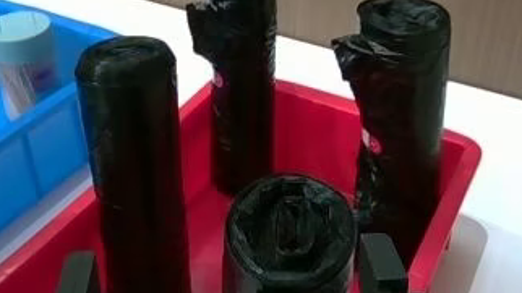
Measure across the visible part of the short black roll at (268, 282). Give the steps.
Actual size ~ 3.8 cm
Opposite edges: (222, 280), (348, 287)
Apparent size = sqrt((348 - 222)**2 + (287 - 280)**2) = 126 px
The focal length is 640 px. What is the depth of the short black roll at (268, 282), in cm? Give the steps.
Distance = focal length * actual size / apparent size = 640 * 3.8 / 126 = 19.3 cm
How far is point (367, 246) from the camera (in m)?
0.18
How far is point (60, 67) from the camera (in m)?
0.52
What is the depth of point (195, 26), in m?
0.38
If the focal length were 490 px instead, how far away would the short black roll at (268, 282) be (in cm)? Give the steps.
Distance = focal length * actual size / apparent size = 490 * 3.8 / 126 = 14.8 cm
